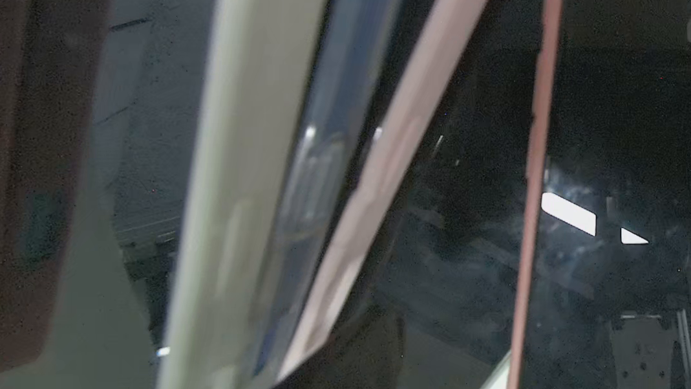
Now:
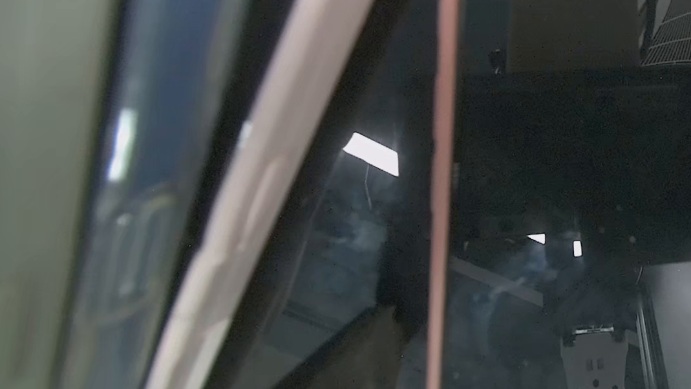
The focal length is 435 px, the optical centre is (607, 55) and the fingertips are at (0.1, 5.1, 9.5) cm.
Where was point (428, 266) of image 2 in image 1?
[519, 221]
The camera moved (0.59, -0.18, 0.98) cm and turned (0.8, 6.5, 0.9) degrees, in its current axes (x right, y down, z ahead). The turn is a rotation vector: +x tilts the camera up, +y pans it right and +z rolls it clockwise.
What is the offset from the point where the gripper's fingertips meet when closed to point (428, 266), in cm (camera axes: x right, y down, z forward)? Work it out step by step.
In image 1: (519, 221)
Lens distortion: small
Without the rotation = (519, 221) rotated by (-0.8, -6.5, -0.9) degrees = (468, 235)
Disparity in x = 468 - 428 = 40 px
Pixels from centre = 468 - 607 = -139 px
Depth = (focal length × move right - pixels from centre × move ahead) / disparity = (435 × 0.59 - (-139) × 0.98) / 40 = (256.65 - (-136.22)) / 40 = 392.87 / 40 = 9.8 cm
Right of the camera ≈ -4.1 cm
Down from the camera ≈ 4.4 cm
Offset = (right, down, depth) - fingertips = (-4.1, 4.4, 9.8) - (0.1, 5.1, 9.5) = (-4.2, -0.7, 0.3) cm
If I closed now, would that point be between the fingertips? maybe
